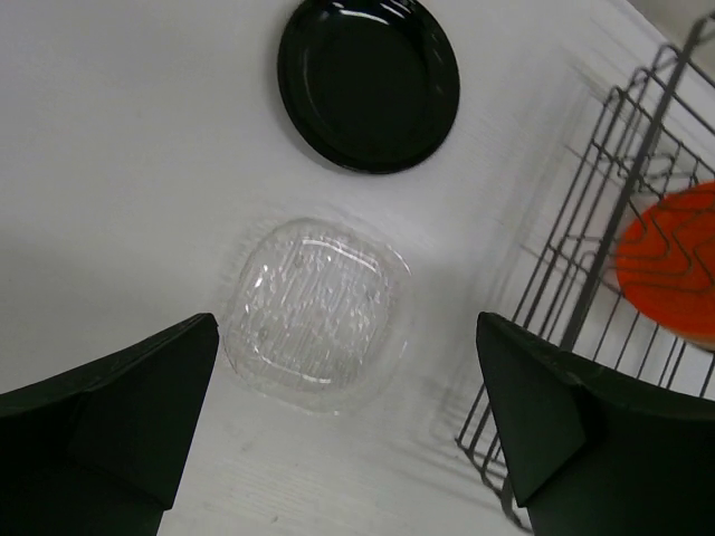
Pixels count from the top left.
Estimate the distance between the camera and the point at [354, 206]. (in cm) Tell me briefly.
Depth: 35 cm.
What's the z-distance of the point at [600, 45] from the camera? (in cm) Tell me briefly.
42 cm from the camera.
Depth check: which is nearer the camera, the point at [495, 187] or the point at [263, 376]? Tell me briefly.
The point at [263, 376], by the look of it.
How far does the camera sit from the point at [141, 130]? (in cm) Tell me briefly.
30 cm, roughly.
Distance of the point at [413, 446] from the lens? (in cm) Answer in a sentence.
Its depth is about 38 cm.
